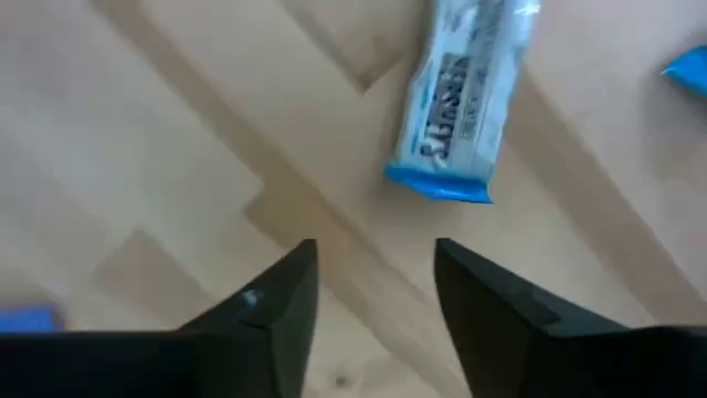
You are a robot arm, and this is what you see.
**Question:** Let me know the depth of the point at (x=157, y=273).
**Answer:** 13.1 centimeters

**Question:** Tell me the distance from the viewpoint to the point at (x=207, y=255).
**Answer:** 12.9 centimeters

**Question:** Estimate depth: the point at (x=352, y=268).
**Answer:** 13.0 centimeters

